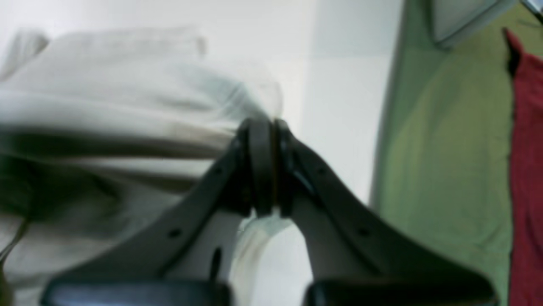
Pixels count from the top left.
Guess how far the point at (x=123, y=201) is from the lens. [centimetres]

around 17.2 centimetres

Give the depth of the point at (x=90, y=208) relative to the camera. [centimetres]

around 16.8 centimetres

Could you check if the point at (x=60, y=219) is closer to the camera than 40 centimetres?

yes

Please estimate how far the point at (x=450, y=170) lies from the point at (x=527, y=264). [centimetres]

around 14.7 centimetres

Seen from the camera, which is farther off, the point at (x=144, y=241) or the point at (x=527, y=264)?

the point at (x=527, y=264)

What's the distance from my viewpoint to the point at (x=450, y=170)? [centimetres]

around 26.9 centimetres

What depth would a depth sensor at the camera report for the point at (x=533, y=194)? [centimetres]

around 28.9 centimetres

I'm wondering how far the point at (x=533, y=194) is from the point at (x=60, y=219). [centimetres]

around 49.8 centimetres

